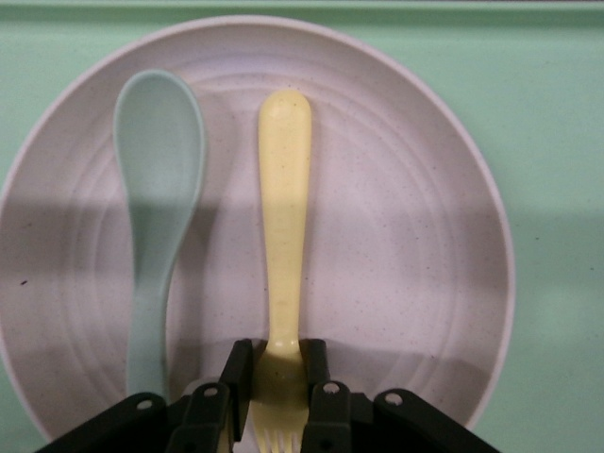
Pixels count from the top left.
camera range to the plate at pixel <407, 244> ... 0.152 metres
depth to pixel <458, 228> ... 0.145 metres
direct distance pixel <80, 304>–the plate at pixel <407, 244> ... 0.142 metres
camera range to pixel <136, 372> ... 0.151 metres
